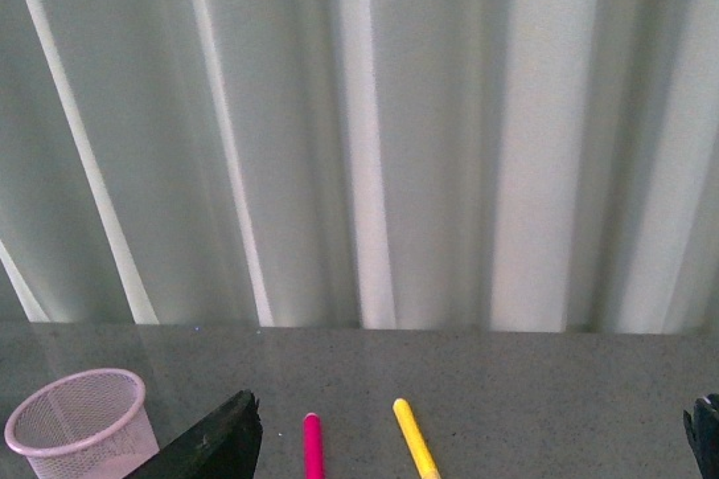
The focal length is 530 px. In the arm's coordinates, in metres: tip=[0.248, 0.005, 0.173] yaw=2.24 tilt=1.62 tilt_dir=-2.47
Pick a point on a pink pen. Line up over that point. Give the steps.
Pink pen: pixel (312, 439)
Going straight down, the gripper lands: below the image
Error right in the image ≈ -0.117 m
Error up in the image ≈ 0.284 m
Image right, in the arm's axes = (cos(yaw), sin(yaw)) = (cos(2.24), sin(2.24)) = (-0.620, 0.784)
Image up, in the arm's axes = (-sin(yaw), cos(yaw)) = (-0.784, -0.620)
Move = error right * image right + error up * image up = -0.117 * (-0.620, 0.784) + 0.284 * (-0.784, -0.620) = (-0.150, -0.268) m
Goal = tip + move = (0.248, 0.005) + (-0.150, -0.268) = (0.098, -0.263) m
Length of the move = sqrt((-0.150)^2 + (-0.268)^2) = 0.307 m
Lined up to begin with (within 0.02 m)? 0.307 >= 0.02, so no
